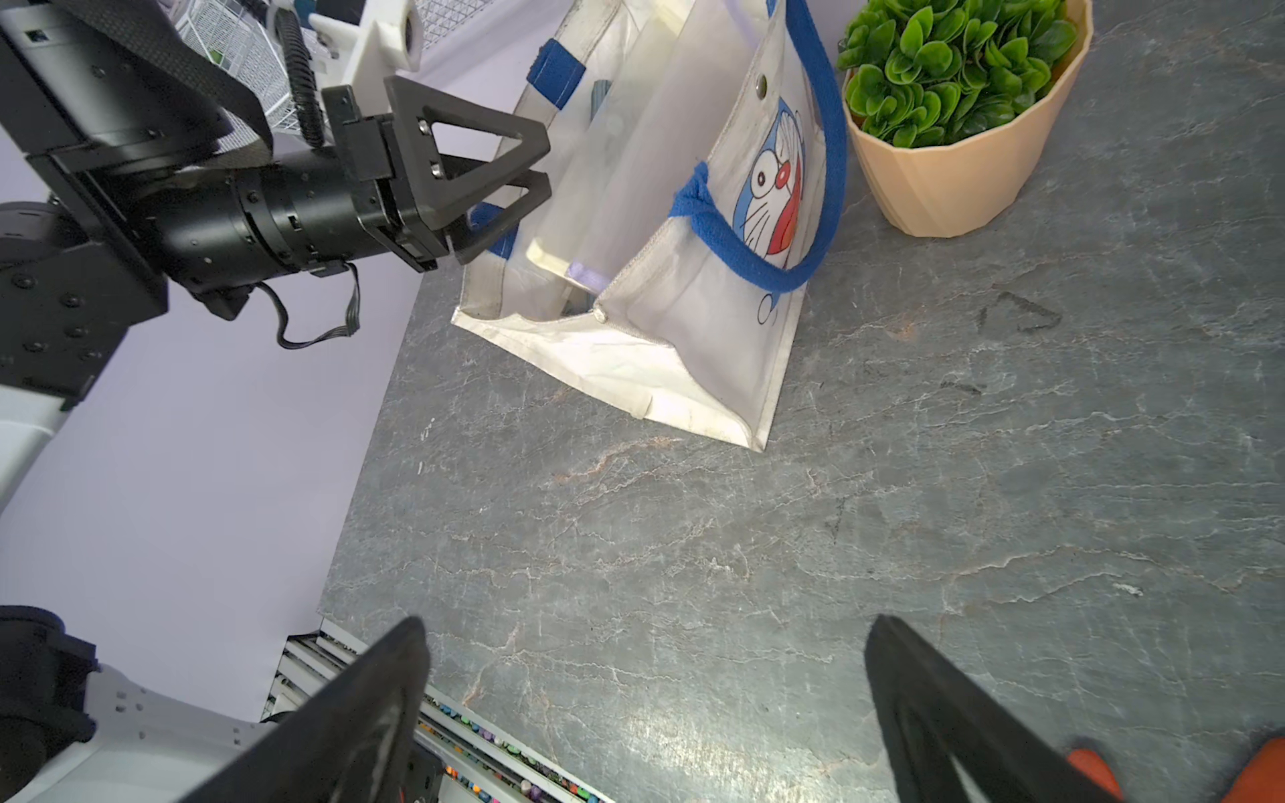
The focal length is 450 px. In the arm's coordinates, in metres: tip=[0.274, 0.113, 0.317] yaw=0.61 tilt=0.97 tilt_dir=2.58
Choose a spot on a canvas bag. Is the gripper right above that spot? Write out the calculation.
Canvas bag: at (680, 341)
Going straight down, the gripper lands at: (848, 614)
Error right in the image ≈ -0.052 m
Error up in the image ≈ 0.146 m
Image right, in the arm's axes = (cos(yaw), sin(yaw)) = (cos(0.61), sin(0.61)) = (0.820, 0.573)
Image up, in the arm's axes = (-sin(yaw), cos(yaw)) = (-0.573, 0.820)
Move = error right · image right + error up · image up = -0.052 · (0.820, 0.573) + 0.146 · (-0.573, 0.820) = (-0.126, 0.090) m
Goal = tip + move = (0.274, 0.113) + (-0.126, 0.090) = (0.148, 0.203) m
Length of the move = √((-0.126)² + 0.090²) = 0.155 m
Lined up (within 0.02 m)? 0.155 ≥ 0.02, so no
